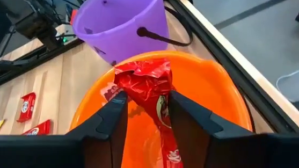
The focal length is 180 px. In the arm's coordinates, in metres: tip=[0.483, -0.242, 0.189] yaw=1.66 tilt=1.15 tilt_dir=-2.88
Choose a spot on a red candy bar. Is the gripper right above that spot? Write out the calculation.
Red candy bar: at (150, 90)
Where the gripper would land: (152, 100)
Offset right in the picture ≈ 0.001 m
Offset up in the picture ≈ 0.002 m
Picture right, in the arm's axes = (cos(yaw), sin(yaw)) = (cos(1.66), sin(1.66)) = (-0.089, 0.996)
Picture up, in the arm's axes = (-sin(yaw), cos(yaw)) = (-0.996, -0.089)
Move = offset right × picture right + offset up × picture up = 0.001 × (-0.089, 0.996) + 0.002 × (-0.996, -0.089) = (-0.002, 0.001) m
New position = tip + move = (0.483, -0.242) + (-0.002, 0.001) = (0.481, -0.241) m
Length of the move = √((-0.002)² + 0.001²) = 0.002 m
Lined up (within 0.02 m)? 0.002 < 0.02, so yes
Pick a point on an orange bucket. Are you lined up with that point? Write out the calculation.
Orange bucket: at (217, 98)
Where the gripper would land: (152, 100)
Offset right in the picture ≈ 0.045 m
Offset up in the picture ≈ 0.033 m
Picture right, in the arm's axes = (cos(yaw), sin(yaw)) = (cos(1.66), sin(1.66)) = (-0.089, 0.996)
Picture up, in the arm's axes = (-sin(yaw), cos(yaw)) = (-0.996, -0.089)
Move = offset right × picture right + offset up × picture up = 0.045 × (-0.089, 0.996) + 0.033 × (-0.996, -0.089) = (-0.037, 0.042) m
New position = tip + move = (0.483, -0.242) + (-0.037, 0.042) = (0.446, -0.200) m
Length of the move = √((-0.037)² + 0.042²) = 0.056 m
Lined up (within 0.02 m)? 0.056 ≥ 0.02, so no
